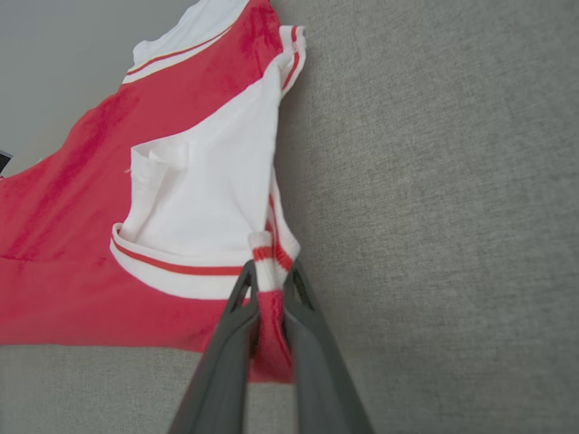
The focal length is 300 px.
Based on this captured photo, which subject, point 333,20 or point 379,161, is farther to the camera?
point 333,20

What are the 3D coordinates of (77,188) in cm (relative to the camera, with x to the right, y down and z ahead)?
(-18.2, -2.5, 24.3)

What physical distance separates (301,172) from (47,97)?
911 mm

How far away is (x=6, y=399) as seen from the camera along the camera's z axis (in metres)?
0.223

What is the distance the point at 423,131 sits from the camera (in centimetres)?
12.8

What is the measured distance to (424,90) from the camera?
13.5cm

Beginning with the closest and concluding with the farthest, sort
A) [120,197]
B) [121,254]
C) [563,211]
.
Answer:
[563,211] → [121,254] → [120,197]

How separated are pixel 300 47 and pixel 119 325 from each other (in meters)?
0.191

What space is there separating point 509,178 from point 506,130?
0.020m

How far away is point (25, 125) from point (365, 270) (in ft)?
3.572

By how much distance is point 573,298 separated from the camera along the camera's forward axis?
0.291ft

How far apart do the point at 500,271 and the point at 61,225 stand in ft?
0.990

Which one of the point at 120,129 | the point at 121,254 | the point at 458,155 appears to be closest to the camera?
the point at 458,155

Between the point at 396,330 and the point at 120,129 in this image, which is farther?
the point at 120,129

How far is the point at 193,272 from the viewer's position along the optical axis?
0.464 feet

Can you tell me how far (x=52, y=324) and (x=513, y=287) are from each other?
26.4 cm

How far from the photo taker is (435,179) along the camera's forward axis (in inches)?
4.68

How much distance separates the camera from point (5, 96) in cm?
71.6

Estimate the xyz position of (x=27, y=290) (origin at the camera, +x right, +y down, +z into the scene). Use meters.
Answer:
(-0.218, 0.061, 0.223)

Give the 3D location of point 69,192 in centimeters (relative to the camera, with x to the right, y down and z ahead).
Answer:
(-19.5, -2.2, 24.9)

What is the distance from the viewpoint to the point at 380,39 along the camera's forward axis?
6.16 inches

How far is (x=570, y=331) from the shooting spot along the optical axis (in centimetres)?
8.7

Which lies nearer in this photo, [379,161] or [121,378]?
[379,161]
